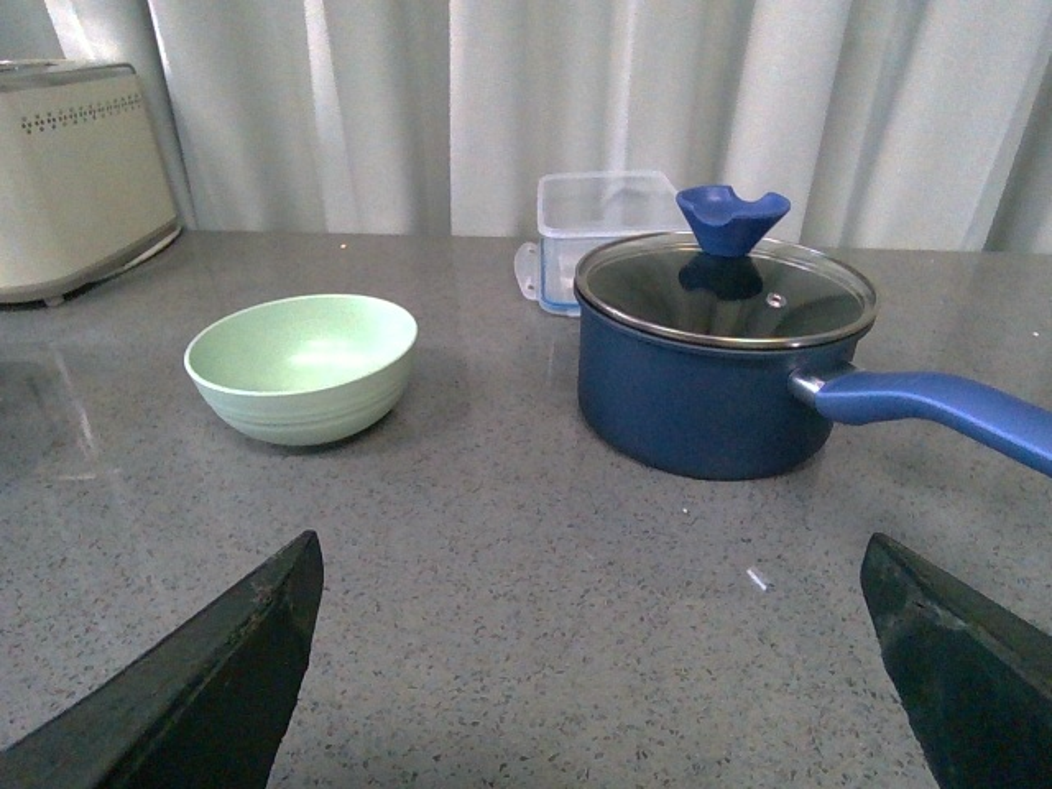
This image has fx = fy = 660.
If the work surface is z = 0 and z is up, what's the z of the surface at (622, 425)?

Approx. 2.2 cm.

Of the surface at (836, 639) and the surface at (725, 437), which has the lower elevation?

The surface at (836, 639).

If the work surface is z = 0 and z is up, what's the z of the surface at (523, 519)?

Approx. 0.0 cm.

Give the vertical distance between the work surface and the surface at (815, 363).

Approx. 7.6 cm.

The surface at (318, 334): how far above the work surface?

Approx. 3.3 cm.

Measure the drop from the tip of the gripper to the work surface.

Approx. 15.8 cm.

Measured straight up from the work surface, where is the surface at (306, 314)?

Approx. 4.7 cm.

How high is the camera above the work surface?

Approx. 22.9 cm.

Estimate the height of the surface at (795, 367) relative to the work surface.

Approx. 7.5 cm.

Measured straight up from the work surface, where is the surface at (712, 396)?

Approx. 5.8 cm.

